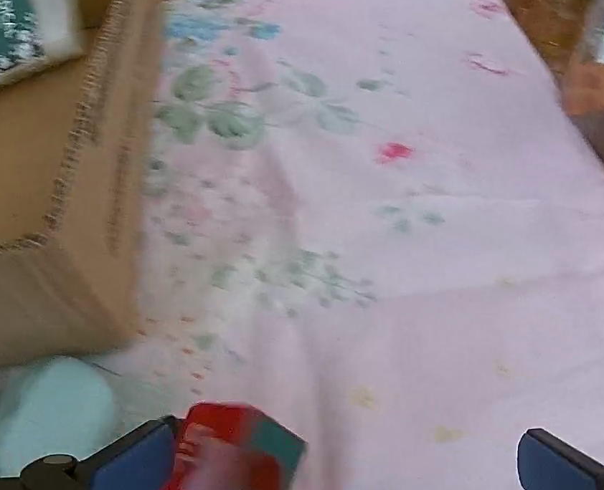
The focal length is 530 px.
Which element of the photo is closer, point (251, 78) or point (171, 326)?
point (171, 326)

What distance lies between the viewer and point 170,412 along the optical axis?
0.191m

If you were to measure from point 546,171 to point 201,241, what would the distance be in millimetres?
172

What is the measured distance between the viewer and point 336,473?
175 millimetres

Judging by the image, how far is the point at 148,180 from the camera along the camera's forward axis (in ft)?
0.844

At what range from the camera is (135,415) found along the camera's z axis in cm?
19.1

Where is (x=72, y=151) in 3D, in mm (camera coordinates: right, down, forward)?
(-76, -32, 164)

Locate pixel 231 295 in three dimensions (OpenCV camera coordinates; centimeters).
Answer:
(-2.9, 2.0, 21.8)

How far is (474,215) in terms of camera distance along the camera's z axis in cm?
23.6

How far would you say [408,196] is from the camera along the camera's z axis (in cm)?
24.4

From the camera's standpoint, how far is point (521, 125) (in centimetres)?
27.1

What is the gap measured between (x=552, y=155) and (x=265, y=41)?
18.4cm

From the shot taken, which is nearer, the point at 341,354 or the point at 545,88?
the point at 341,354

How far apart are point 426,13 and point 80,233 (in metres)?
0.278

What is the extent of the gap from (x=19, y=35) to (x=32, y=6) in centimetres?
1.9

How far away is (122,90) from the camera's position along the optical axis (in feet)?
0.723

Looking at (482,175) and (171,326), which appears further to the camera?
(482,175)

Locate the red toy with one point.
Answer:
(230, 481)
